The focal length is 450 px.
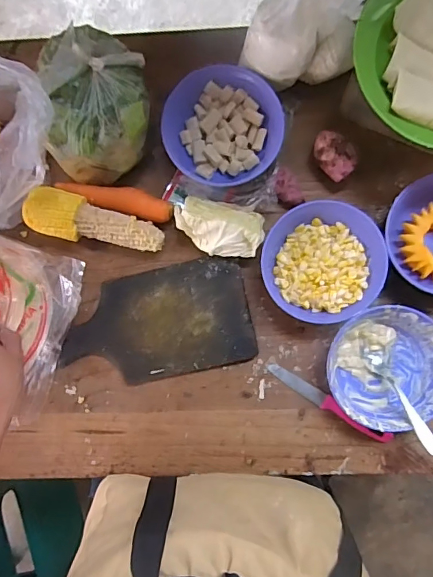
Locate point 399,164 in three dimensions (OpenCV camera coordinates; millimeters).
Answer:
(255, -170, 670)

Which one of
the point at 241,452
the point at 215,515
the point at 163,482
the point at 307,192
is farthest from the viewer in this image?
the point at 307,192

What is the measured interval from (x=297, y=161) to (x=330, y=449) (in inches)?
15.27

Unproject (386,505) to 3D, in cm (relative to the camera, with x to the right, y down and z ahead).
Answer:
(55.1, 70.3, 141.1)

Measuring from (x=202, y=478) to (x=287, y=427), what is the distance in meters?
0.14

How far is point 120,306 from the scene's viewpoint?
1.982 ft

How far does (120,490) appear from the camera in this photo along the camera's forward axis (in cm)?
50.0

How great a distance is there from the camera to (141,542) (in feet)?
1.21

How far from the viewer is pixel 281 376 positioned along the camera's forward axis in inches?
23.32

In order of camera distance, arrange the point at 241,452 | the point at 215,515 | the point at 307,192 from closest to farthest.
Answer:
the point at 215,515 < the point at 241,452 < the point at 307,192

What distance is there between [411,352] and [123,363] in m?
0.38

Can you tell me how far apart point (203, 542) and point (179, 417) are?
9.38 inches

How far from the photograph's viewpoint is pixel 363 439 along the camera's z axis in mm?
580

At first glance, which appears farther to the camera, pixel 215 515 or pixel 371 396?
pixel 371 396

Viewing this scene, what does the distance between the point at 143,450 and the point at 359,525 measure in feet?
3.74

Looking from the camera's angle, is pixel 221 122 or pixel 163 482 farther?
pixel 221 122

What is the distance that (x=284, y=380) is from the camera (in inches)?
23.30

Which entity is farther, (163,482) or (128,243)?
(128,243)

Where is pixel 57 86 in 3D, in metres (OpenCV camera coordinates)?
(-0.182, -0.228, 0.546)

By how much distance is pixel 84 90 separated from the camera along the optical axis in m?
0.55

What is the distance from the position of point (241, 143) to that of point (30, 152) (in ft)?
0.87

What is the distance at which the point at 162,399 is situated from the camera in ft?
1.93

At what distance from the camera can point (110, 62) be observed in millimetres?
554
